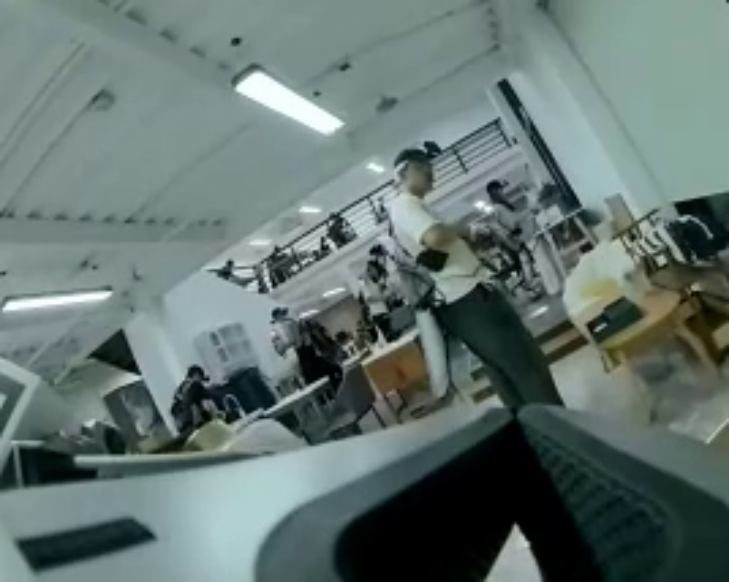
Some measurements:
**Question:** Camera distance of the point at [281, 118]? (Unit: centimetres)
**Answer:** I'd estimate 344.1 centimetres.

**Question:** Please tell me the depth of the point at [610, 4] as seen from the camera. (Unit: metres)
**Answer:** About 1.524 metres.

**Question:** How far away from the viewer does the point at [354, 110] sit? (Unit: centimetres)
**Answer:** Around 384.0 centimetres.

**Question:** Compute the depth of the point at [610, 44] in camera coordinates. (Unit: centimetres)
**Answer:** That's 180.2 centimetres.

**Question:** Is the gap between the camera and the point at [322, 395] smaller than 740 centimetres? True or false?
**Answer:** true

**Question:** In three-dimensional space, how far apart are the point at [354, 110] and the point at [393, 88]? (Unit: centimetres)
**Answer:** They're about 43.0 centimetres apart.

